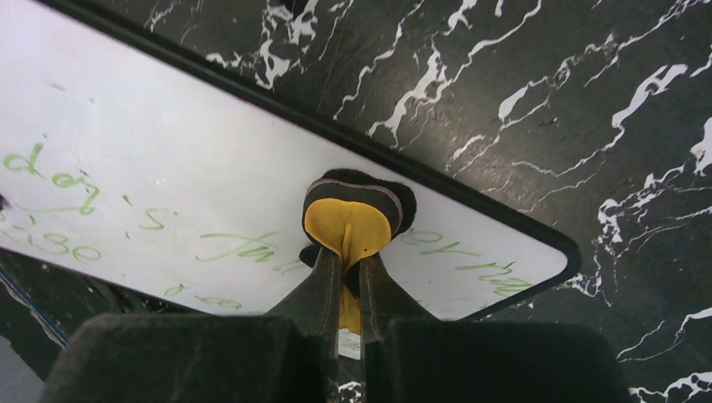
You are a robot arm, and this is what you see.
Estimate depth: the spot at column 460, row 320. (Unit: centimetres) Number only.
20.2
Depth to the spot at column 310, row 292, please. (Unit: centimetres) Number only.
9.4
Looking at this photo, what's the depth of the spot at column 600, row 302, in centimetres? Number only.
26.0
the spot at column 327, row 44 or the spot at column 520, row 268 nearer to camera
spot at column 520, row 268
what is distance of the spot at column 72, row 17 to the camera
(Unit: centimetres) Number only.
10.1
For this image, determine the depth of the spot at column 447, row 243. (Unit: centimetres) Number only.
15.3
How far apart, point to point, are the spot at column 72, row 17 and the spot at column 327, row 44, in centimetres? Number only.
18.7
need distance the spot at column 460, row 320 to the spot at column 600, row 302
(Unit: centimetres) Number only.
13.2
